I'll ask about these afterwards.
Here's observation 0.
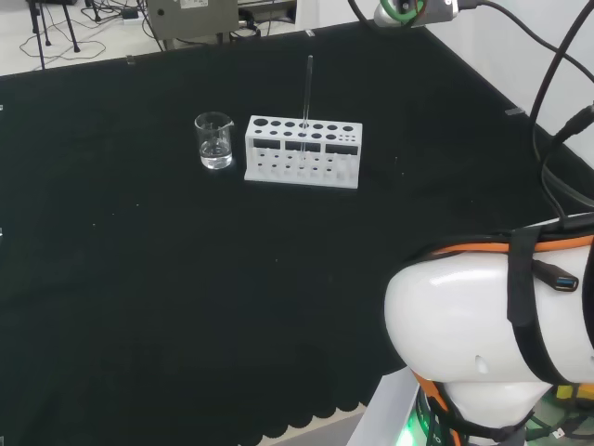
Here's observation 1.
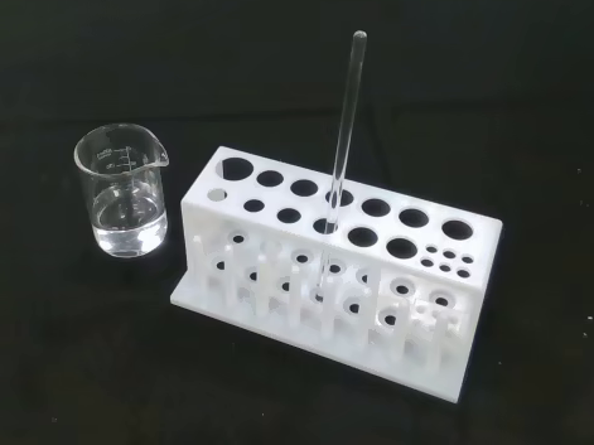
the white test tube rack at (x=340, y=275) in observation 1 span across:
5.2 inches
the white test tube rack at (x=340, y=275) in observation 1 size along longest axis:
8.9 inches
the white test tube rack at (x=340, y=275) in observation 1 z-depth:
22.2 inches
